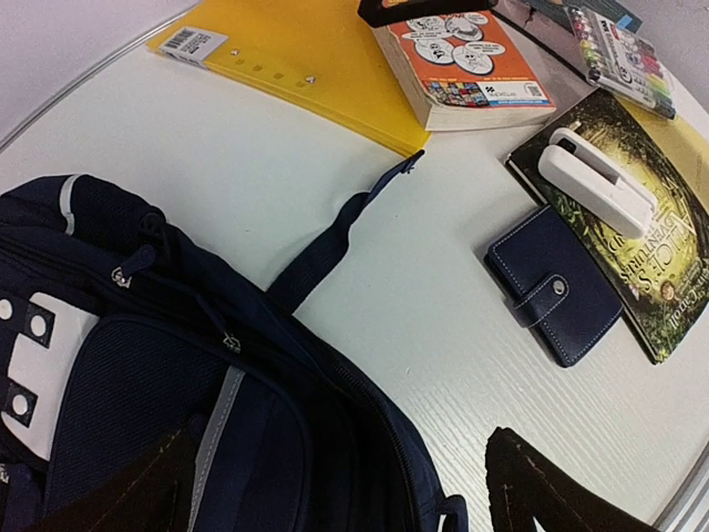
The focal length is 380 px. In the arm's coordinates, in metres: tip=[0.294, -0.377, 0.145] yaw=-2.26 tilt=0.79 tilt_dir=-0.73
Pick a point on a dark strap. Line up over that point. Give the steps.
Dark strap: at (334, 237)
Where the gripper would land: (339, 420)
Error right in the image ≈ -0.004 m
Error up in the image ≈ 0.121 m
Image right, in the arm's axes = (cos(yaw), sin(yaw)) = (cos(-2.26), sin(-2.26)) = (-0.636, -0.772)
Image up, in the arm's axes = (-sin(yaw), cos(yaw)) = (0.772, -0.636)
Move = error right × image right + error up × image up = -0.004 × (-0.636, -0.772) + 0.121 × (0.772, -0.636) = (0.096, -0.074) m
Target = tip + move = (0.294, -0.377) + (0.096, -0.074) = (0.390, -0.451) m
Length of the move = √(0.096² + (-0.074)²) = 0.121 m
Already lined up (within 0.02 m)? 0.121 ≥ 0.02, so no
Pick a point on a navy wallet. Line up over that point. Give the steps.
Navy wallet: at (554, 288)
Where the gripper would land: (339, 420)
Error right in the image ≈ 0.147 m
Error up in the image ≈ 0.076 m
Image right, in the arm's axes = (cos(yaw), sin(yaw)) = (cos(-2.26), sin(-2.26)) = (-0.636, -0.772)
Image up, in the arm's axes = (-sin(yaw), cos(yaw)) = (0.772, -0.636)
Move = error right × image right + error up × image up = 0.147 × (-0.636, -0.772) + 0.076 × (0.772, -0.636) = (-0.035, -0.162) m
Target = tip + move = (0.294, -0.377) + (-0.035, -0.162) = (0.259, -0.539) m
Length of the move = √((-0.035)² + (-0.162)²) = 0.166 m
Already lined up (within 0.02 m)? 0.166 ≥ 0.02, so no
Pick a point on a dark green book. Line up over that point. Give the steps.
Dark green book: at (654, 222)
Where the gripper would land: (339, 420)
Error right in the image ≈ 0.268 m
Error up in the image ≈ 0.130 m
Image right, in the arm's axes = (cos(yaw), sin(yaw)) = (cos(-2.26), sin(-2.26)) = (-0.636, -0.772)
Image up, in the arm's axes = (-sin(yaw), cos(yaw)) = (0.772, -0.636)
Move = error right × image right + error up × image up = 0.268 × (-0.636, -0.772) + 0.130 × (0.772, -0.636) = (-0.070, -0.290) m
Target = tip + move = (0.294, -0.377) + (-0.070, -0.290) = (0.224, -0.667) m
Length of the move = √((-0.070)² + (-0.290)²) = 0.298 m
Already lined up (within 0.02 m)? 0.298 ≥ 0.02, so no
